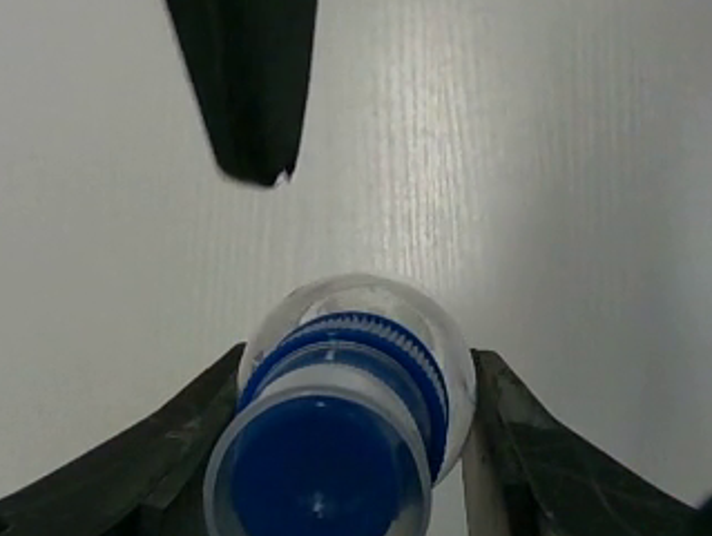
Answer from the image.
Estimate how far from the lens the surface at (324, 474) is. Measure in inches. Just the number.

2.6

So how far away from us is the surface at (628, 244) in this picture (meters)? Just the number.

0.344

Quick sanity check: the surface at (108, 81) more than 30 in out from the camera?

No.

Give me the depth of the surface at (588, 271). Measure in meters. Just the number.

0.344

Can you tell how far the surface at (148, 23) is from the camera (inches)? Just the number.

15.6

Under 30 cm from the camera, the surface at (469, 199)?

No.

